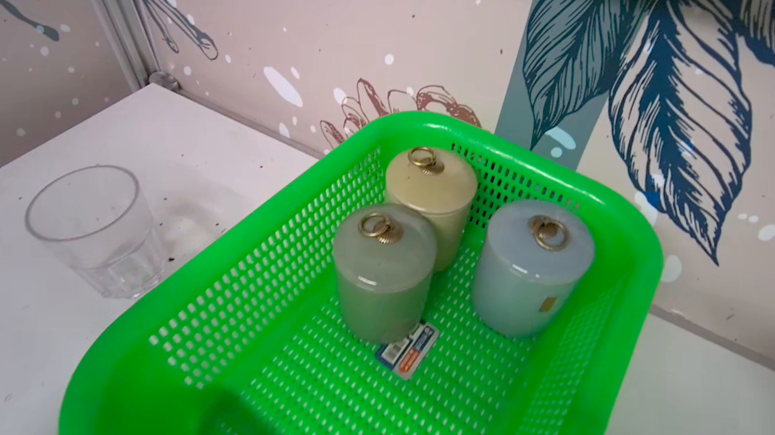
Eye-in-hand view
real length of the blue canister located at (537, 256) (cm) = 10.9
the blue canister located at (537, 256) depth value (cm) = 29.7
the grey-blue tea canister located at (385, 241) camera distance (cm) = 29.5
